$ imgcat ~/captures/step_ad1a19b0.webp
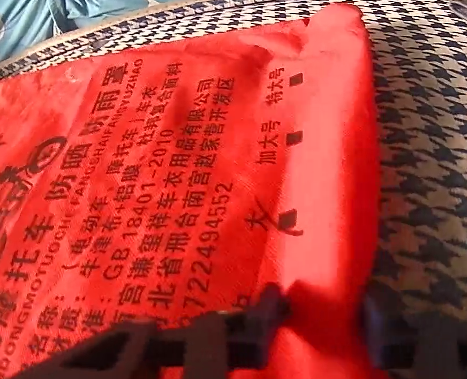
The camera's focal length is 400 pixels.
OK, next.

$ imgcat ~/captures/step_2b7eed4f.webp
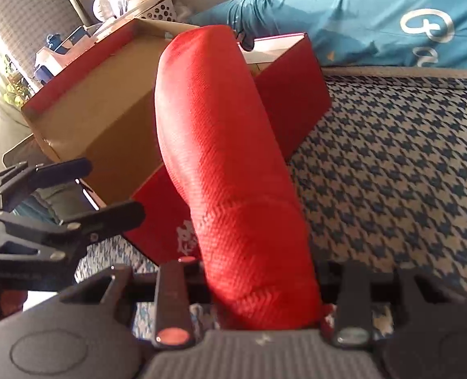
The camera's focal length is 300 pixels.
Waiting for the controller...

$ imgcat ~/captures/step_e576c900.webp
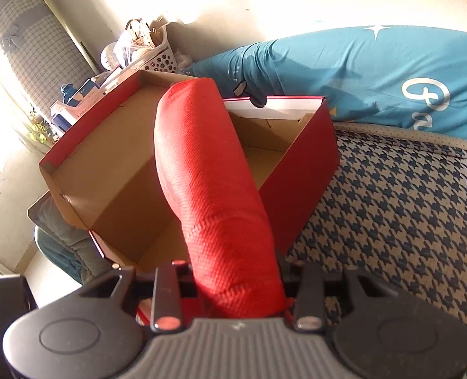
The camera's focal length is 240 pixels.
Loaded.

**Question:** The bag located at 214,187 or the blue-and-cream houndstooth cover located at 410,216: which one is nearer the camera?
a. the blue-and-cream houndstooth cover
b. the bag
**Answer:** b

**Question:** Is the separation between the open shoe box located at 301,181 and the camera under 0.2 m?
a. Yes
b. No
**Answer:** b

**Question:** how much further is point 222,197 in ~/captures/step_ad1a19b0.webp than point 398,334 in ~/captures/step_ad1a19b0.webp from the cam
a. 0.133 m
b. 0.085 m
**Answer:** a

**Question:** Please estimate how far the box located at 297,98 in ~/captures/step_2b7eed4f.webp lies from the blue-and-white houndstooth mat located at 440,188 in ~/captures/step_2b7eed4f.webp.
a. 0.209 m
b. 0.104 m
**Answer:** a

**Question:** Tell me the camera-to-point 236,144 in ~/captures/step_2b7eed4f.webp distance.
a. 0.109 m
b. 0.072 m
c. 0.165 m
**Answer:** a

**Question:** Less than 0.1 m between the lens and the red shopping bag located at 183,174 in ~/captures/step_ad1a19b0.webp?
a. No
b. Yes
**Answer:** a

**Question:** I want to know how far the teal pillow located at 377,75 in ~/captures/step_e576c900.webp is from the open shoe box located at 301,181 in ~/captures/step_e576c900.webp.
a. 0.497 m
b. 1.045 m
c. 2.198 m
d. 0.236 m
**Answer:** d

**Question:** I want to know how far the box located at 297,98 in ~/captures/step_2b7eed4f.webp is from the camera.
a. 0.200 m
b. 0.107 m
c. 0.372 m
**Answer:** c

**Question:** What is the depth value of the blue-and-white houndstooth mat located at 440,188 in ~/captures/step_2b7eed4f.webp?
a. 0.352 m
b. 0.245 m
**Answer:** b

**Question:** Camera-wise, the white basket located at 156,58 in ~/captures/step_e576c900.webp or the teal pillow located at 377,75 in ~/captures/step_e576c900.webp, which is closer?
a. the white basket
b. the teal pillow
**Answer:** b

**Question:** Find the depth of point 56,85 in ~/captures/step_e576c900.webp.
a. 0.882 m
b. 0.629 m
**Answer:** a

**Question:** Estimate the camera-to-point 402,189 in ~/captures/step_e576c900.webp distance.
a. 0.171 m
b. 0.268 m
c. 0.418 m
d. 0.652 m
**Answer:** b

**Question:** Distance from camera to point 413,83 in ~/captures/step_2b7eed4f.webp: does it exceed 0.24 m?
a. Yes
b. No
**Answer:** a

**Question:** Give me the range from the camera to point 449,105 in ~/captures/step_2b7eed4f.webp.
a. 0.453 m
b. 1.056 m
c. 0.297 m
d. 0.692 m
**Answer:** c

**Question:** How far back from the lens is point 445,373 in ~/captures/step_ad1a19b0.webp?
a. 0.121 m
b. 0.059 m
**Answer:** b

